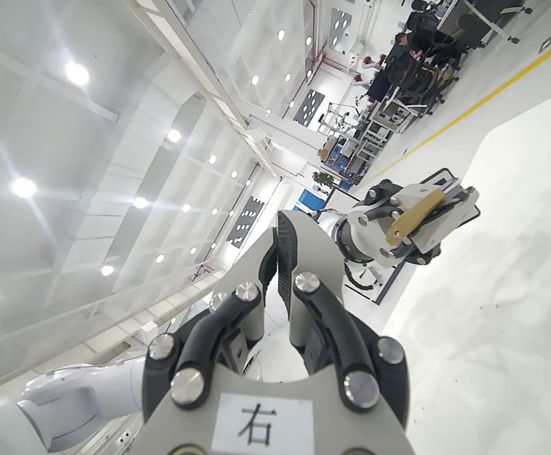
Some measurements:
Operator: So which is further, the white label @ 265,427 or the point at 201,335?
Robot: I think the point at 201,335.
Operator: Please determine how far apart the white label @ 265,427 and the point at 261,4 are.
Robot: I'd say 18.3ft.
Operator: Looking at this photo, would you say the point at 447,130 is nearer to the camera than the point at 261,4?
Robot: Yep.
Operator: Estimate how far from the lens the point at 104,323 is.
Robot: About 14.9ft.
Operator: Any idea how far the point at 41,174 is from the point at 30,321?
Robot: They're about 7.8ft apart.
